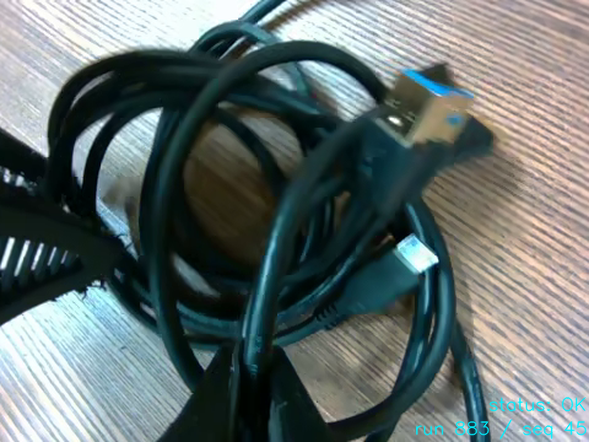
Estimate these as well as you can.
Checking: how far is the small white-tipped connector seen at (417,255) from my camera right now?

12.3 cm.

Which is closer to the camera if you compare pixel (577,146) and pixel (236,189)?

Pixel (577,146).

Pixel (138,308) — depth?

15.7 cm.

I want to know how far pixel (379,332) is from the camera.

14.4 cm.

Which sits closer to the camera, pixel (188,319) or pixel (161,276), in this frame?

Pixel (161,276).

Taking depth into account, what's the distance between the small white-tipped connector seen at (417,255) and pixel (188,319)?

8.8 cm.

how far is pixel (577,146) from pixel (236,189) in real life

11.4 cm.

